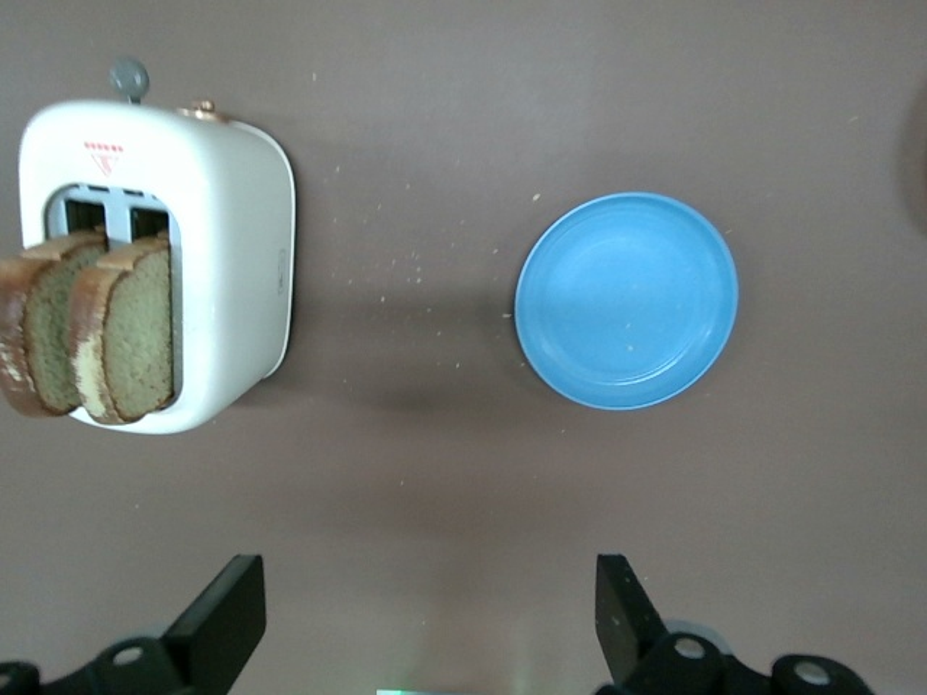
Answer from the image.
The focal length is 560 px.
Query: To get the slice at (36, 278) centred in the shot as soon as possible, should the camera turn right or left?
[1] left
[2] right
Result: [1]
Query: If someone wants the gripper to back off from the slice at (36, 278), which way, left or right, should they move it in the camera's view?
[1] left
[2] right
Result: [2]
